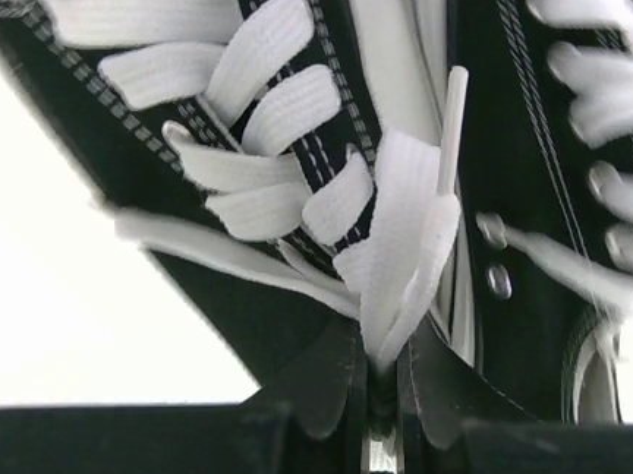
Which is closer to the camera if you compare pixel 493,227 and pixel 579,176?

pixel 579,176

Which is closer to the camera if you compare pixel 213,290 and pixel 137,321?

pixel 213,290

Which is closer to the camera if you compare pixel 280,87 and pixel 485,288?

pixel 280,87

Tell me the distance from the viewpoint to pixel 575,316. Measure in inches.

6.4 in

